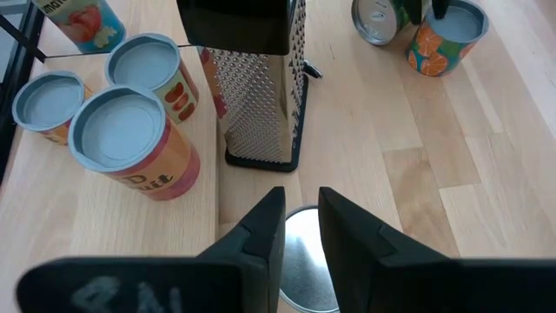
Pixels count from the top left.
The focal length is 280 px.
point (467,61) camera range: 350 mm
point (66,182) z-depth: 258 mm
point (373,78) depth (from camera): 344 mm
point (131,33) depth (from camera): 384 mm
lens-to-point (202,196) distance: 250 mm
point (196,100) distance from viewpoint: 282 mm
